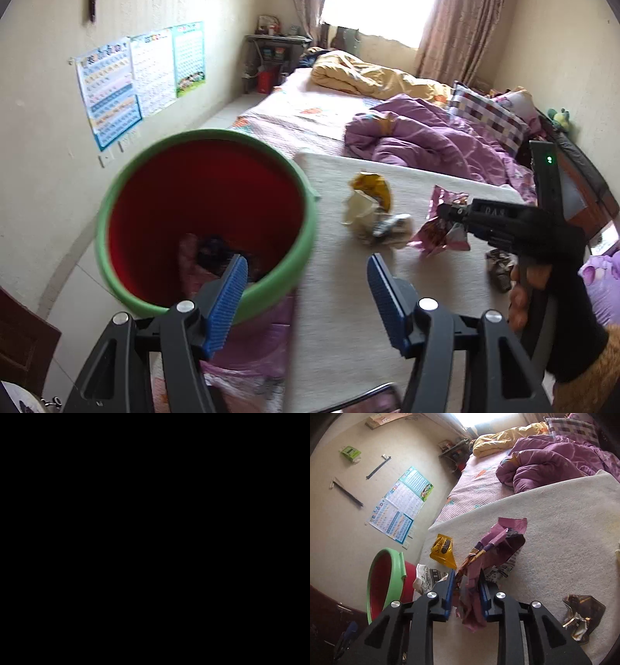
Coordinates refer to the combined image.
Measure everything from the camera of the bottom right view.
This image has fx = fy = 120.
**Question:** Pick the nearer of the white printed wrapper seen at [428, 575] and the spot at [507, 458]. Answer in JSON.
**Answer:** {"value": "white printed wrapper seen at [428, 575]"}

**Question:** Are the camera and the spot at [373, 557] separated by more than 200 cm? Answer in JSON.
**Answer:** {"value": false}

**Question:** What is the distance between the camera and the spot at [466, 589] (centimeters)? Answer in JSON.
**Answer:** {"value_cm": 10.4}

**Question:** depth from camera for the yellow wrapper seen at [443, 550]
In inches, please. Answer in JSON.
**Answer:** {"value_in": 7.5}

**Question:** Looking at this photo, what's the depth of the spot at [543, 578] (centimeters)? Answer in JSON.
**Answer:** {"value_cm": 11.3}

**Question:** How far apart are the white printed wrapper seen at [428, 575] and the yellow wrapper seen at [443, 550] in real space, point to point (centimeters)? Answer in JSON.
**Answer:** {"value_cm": 4.9}

